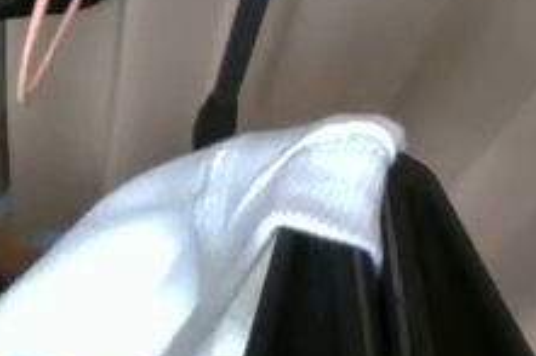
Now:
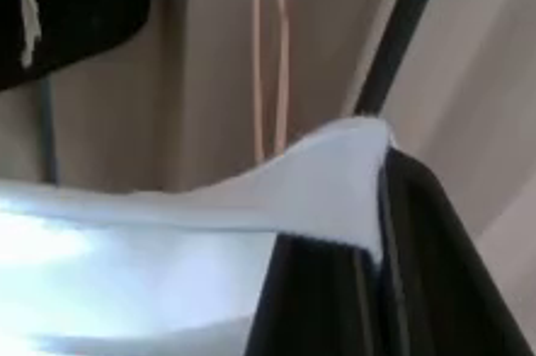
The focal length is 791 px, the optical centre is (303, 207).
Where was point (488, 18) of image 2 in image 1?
[413, 43]
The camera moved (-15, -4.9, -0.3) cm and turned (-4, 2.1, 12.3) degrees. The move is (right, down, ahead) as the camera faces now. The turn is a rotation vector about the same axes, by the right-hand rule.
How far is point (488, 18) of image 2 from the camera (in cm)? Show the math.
Same point in image 1: (413, 43)
Lens distortion: small
Corrected for the turn = (413, 43) rotated by (4, -2.1, -12.3) degrees = (342, -31)
Disparity in x = 342 - 488 = -146 px
Pixels from centre = 342 - 303 = 39 px
Depth = (focal length * move right - pixels from centre * move ahead) / disparity = (791 * (-15) - 39 * (-0.3)) / (-146) = (-11865 - (-11.7)) / (-146) = -11853.3 / (-146) = 81.2 cm
